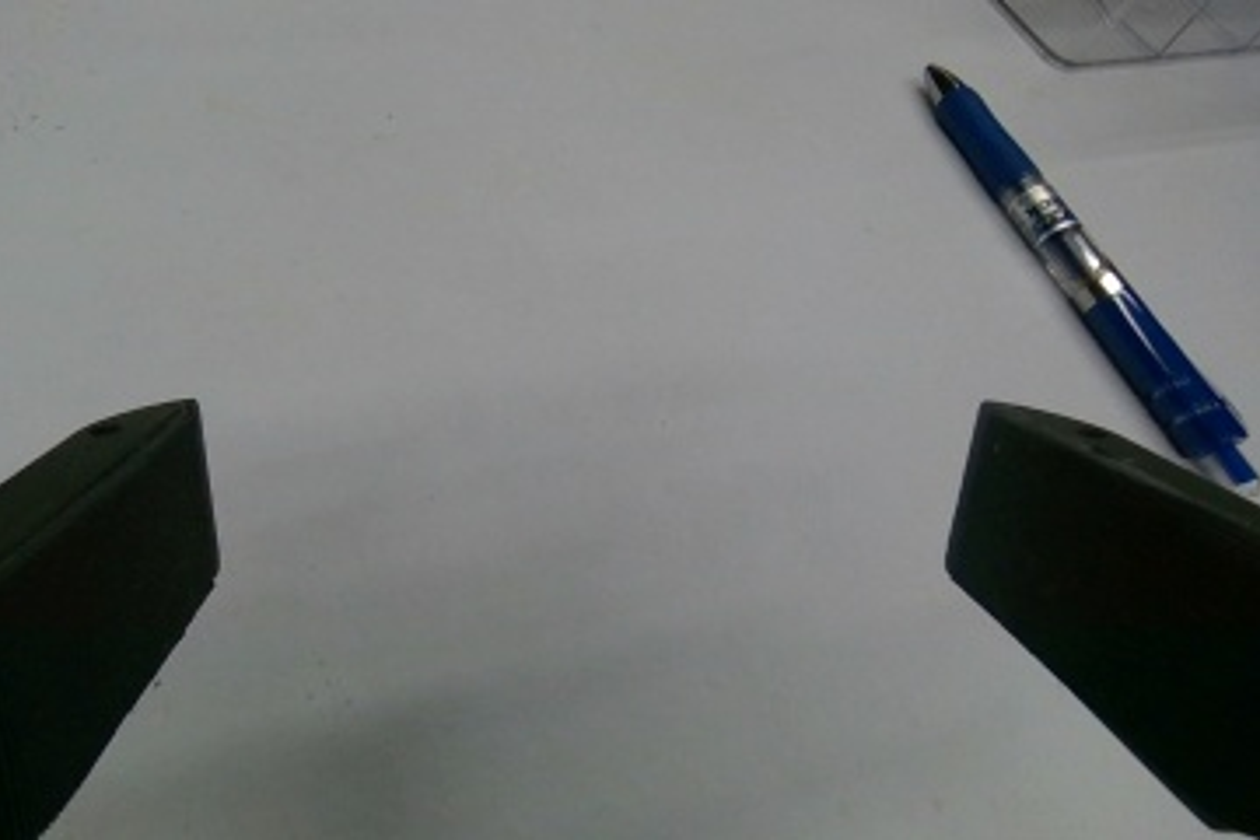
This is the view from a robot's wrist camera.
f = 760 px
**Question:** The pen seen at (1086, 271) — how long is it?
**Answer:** 5.6 inches

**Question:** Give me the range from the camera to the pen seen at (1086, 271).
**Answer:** 7.7 inches

